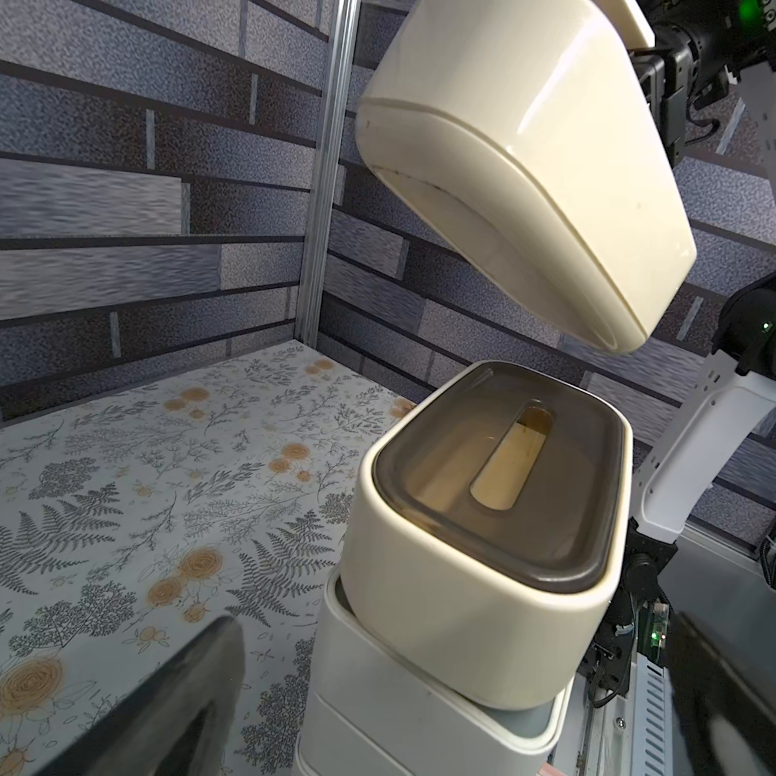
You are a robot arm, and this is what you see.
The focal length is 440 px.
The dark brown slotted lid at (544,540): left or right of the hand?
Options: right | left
right

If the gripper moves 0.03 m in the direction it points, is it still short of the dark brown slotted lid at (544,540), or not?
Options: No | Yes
Yes

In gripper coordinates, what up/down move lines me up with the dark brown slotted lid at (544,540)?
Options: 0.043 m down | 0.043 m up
0.043 m down

